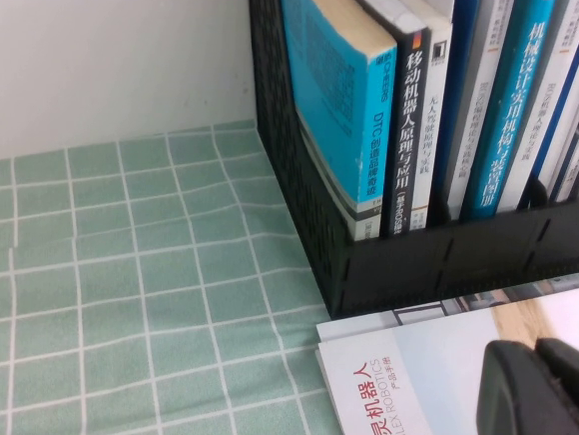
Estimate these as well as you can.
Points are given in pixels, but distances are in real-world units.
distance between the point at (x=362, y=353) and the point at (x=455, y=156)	0.16 m
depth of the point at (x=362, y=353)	0.46 m
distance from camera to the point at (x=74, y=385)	0.44 m
